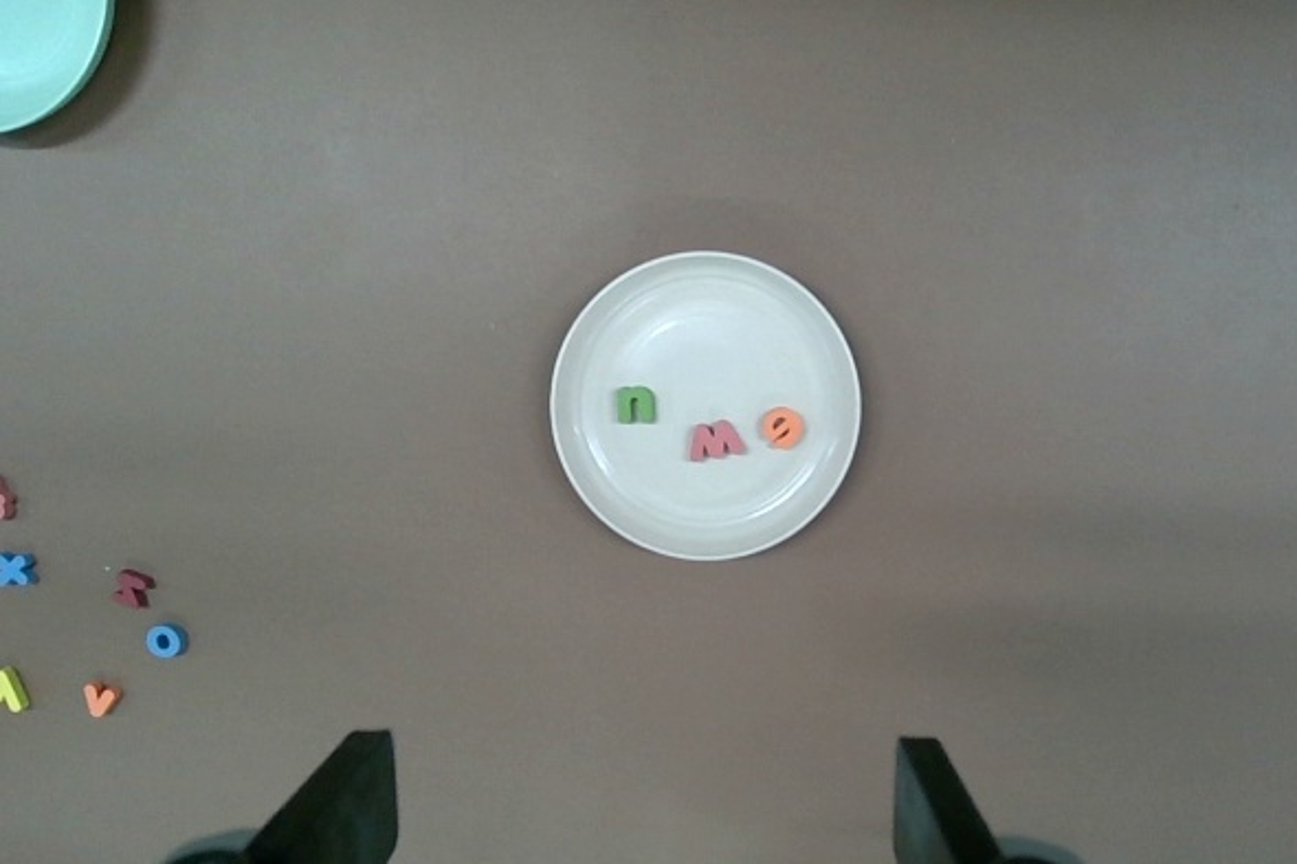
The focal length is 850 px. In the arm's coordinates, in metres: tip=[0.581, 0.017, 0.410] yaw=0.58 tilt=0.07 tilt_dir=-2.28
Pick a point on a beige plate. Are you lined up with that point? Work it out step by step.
Beige plate: at (704, 319)
Spot straight below the gripper: (730, 452)
Error right in the picture ≈ -0.016 m
Error up in the picture ≈ 0.086 m
Picture right, in the arm's axes = (cos(yaw), sin(yaw)) = (cos(0.58), sin(0.58)) = (0.836, 0.548)
Picture up, in the arm's axes = (-sin(yaw), cos(yaw)) = (-0.548, 0.836)
Move = error right × picture right + error up × picture up = -0.016 × (0.836, 0.548) + 0.086 × (-0.548, 0.836) = (-0.061, 0.063) m
New position = tip + move = (0.581, 0.017) + (-0.061, 0.063) = (0.520, 0.080) m
Distance to move = √((-0.061)² + 0.063²) = 0.088 m
Lined up (within 0.02 m)? 0.088 ≥ 0.02, so no
